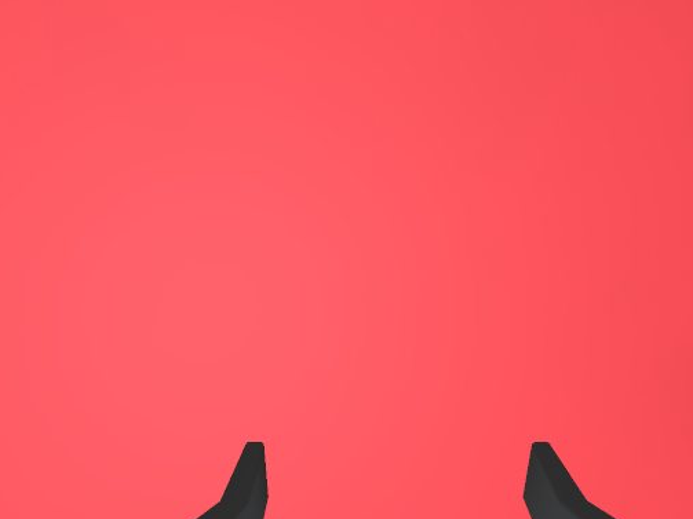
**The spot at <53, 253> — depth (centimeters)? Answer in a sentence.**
The depth is 16.2 centimeters.

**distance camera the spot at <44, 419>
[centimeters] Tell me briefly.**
Somewhere near 17.5 centimeters.

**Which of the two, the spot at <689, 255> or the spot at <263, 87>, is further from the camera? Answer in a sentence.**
The spot at <689, 255> is more distant.

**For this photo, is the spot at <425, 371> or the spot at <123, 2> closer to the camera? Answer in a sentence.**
The spot at <123, 2> is nearer.

